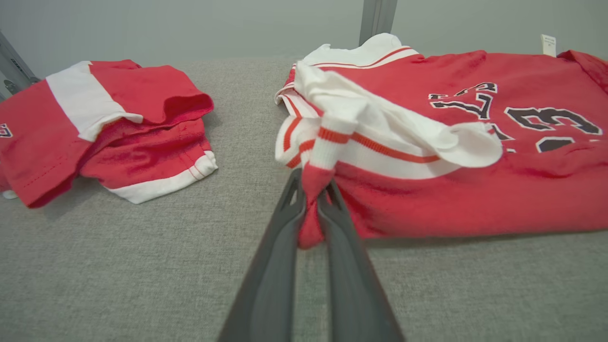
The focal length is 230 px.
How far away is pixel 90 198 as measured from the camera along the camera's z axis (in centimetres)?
17.2

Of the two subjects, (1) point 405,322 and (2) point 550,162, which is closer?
(1) point 405,322

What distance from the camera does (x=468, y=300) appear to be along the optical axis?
119 mm

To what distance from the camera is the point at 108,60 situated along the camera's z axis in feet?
2.153

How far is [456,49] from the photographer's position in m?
0.641

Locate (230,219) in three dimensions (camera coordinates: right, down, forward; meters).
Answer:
(-0.049, 0.037, 0.155)

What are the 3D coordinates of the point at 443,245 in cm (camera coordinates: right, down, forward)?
(8.3, 4.9, 13.7)

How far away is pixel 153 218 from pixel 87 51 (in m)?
0.790

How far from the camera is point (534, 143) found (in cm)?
17.6

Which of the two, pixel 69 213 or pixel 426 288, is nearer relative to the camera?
pixel 426 288

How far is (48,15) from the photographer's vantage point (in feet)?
1.848

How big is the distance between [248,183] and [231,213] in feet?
0.083

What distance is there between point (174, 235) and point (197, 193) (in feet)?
0.107

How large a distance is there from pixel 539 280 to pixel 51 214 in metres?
0.323

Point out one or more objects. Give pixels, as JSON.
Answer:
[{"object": "white sleeve", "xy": [380, 128]}]

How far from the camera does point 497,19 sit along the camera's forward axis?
0.584 m

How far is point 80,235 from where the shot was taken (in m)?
0.152

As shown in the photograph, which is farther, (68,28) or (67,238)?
(68,28)
